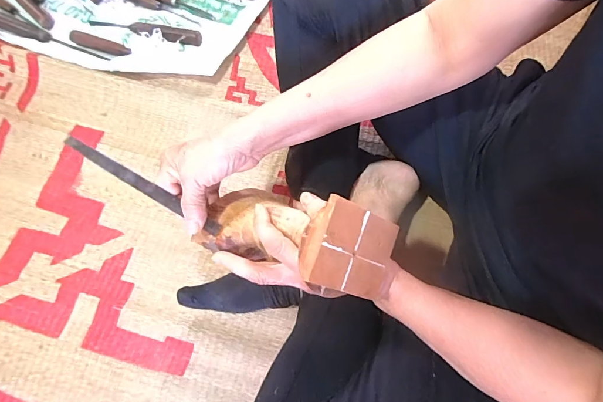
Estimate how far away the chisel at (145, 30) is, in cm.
59.0
